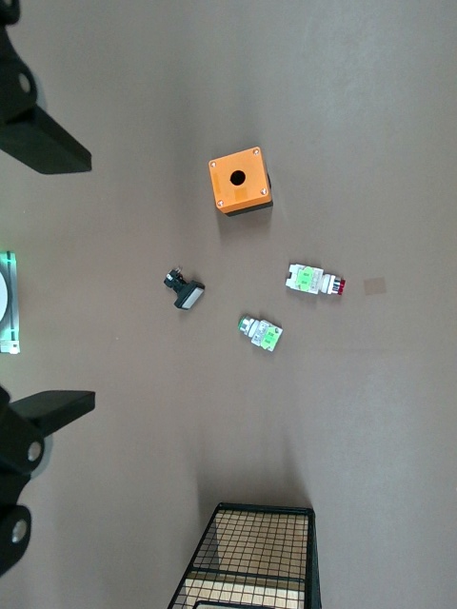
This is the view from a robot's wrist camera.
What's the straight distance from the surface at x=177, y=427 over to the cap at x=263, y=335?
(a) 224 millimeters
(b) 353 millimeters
a

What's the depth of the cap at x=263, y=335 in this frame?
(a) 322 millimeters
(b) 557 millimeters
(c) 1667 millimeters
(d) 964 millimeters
b

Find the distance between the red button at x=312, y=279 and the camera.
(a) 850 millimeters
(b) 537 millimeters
b

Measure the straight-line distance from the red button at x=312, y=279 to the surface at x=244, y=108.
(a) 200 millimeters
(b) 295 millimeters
b

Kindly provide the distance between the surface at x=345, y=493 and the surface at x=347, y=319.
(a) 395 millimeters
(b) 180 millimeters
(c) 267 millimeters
c

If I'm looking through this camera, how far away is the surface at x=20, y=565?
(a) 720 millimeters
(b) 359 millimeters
a

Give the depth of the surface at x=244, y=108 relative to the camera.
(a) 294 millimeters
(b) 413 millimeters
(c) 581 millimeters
c

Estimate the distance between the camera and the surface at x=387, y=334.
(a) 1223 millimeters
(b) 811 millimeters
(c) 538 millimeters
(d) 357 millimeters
c

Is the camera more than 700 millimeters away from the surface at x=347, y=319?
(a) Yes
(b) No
b

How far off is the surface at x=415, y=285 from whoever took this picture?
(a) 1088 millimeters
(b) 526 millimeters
b

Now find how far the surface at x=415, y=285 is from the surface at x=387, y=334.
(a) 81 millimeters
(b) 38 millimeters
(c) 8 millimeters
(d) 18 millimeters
a

